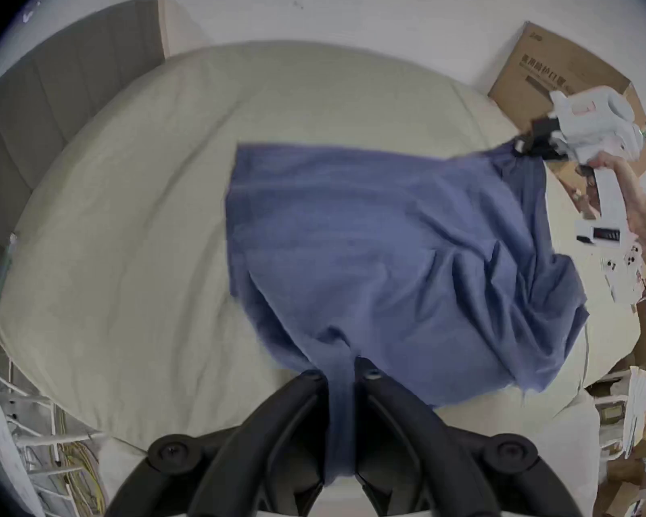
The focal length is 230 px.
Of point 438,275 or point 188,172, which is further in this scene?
point 188,172

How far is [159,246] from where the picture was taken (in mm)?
200

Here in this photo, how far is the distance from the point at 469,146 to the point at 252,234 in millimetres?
440

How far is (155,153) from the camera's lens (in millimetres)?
263

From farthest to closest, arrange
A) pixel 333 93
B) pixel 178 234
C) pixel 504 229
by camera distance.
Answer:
pixel 333 93 → pixel 504 229 → pixel 178 234

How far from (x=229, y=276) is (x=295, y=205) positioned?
0.318 feet

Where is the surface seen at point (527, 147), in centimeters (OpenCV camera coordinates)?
(32.4, -18.6, 24.2)

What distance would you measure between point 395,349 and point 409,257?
0.09 meters

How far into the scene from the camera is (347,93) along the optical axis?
39.0 centimetres

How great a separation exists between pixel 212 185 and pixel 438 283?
0.27 m

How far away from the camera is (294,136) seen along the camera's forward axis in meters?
0.30

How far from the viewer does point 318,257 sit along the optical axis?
0.21 m

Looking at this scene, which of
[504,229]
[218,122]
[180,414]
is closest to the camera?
[180,414]

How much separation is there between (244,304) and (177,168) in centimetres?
21.2

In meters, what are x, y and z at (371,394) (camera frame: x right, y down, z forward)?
(0.017, 0.050, 0.074)

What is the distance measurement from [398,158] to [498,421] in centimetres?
35.6

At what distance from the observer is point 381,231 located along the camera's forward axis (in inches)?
9.02

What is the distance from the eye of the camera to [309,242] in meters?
0.21

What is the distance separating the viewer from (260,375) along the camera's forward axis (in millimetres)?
162

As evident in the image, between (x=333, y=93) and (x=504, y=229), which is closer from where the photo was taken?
(x=504, y=229)

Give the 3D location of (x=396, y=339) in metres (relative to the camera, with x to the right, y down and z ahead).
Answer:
(0.062, 0.069, 0.182)

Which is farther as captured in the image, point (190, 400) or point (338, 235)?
point (338, 235)

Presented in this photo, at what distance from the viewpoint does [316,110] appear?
0.34m
